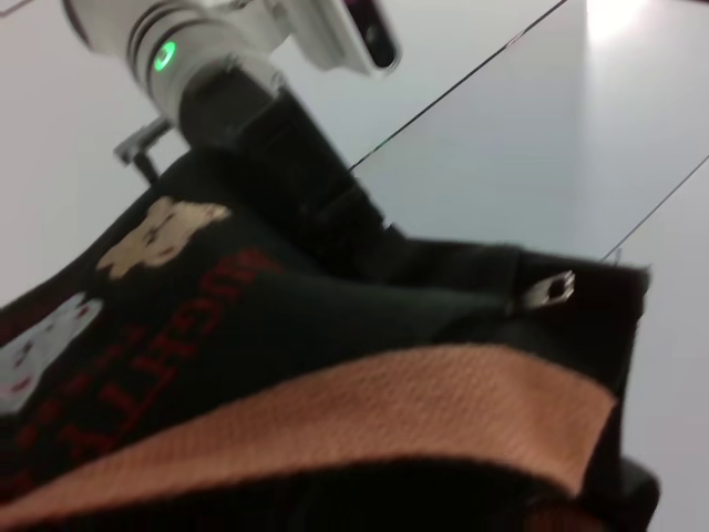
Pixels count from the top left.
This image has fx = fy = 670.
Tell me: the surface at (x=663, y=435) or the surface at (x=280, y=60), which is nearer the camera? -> the surface at (x=663, y=435)
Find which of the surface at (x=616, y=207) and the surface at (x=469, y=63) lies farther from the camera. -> the surface at (x=469, y=63)
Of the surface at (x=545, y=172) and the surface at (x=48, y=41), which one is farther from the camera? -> the surface at (x=545, y=172)
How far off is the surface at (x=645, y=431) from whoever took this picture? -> 23.0 in
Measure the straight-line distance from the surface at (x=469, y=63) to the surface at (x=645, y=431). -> 25.8 in
